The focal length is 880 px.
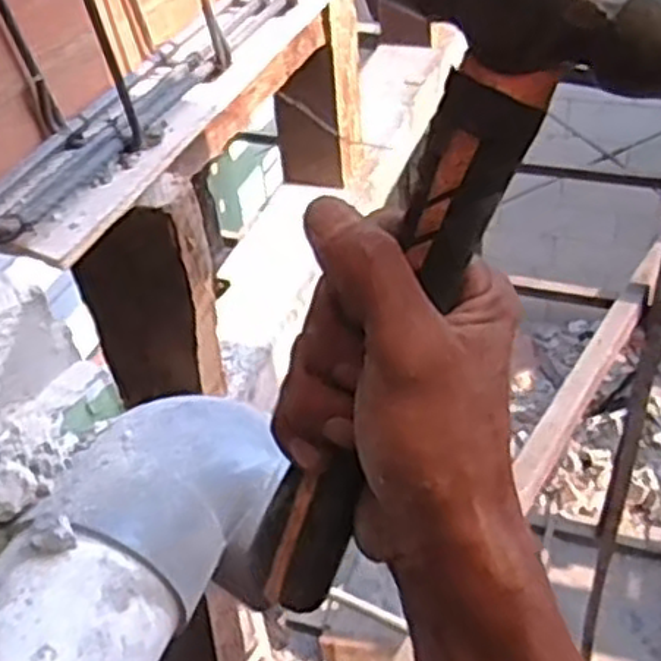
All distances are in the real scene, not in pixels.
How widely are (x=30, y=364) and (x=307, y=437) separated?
342mm

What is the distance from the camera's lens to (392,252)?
11.28 inches

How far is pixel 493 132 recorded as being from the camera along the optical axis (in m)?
0.272

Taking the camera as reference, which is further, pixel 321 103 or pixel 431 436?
pixel 321 103

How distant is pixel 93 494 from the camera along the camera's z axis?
54.2 cm

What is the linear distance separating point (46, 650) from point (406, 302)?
1.048 ft

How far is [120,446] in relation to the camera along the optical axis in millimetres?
571

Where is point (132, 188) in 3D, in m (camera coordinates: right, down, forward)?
(-0.145, -0.106, 0.653)

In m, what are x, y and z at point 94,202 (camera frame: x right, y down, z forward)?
(-0.166, -0.092, 0.632)

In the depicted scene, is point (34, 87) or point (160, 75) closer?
point (34, 87)

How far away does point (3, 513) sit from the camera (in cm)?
55.7

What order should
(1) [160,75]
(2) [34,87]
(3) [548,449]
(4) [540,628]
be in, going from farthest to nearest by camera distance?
1. (3) [548,449]
2. (1) [160,75]
3. (2) [34,87]
4. (4) [540,628]

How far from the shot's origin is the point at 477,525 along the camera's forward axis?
28.8 cm

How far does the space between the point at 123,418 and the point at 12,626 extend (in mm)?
150

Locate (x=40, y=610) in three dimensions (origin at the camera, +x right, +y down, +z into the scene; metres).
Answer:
(-0.153, 0.147, 0.495)

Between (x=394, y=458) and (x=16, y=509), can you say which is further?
(x=16, y=509)

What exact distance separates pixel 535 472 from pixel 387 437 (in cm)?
149.8

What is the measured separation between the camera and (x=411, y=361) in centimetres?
27.0

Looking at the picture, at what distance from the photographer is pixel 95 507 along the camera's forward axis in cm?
53.6

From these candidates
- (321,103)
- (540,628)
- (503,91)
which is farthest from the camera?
(321,103)

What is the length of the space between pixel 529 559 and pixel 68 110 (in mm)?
566

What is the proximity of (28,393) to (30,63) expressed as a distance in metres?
0.248

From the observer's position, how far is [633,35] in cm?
23.6
